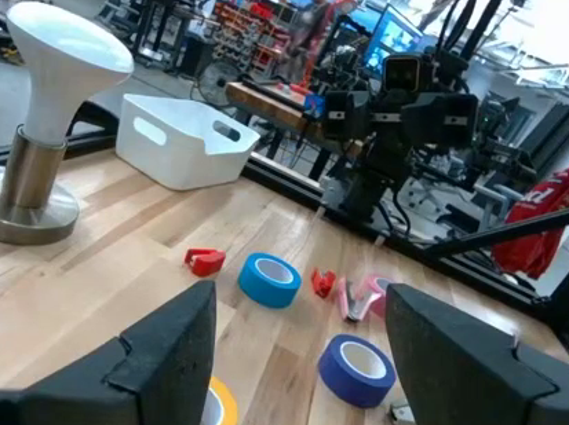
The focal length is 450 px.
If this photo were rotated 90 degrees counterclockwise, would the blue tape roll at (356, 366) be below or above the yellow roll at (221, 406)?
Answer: above
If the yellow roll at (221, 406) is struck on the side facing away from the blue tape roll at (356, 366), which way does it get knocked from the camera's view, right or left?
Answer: right
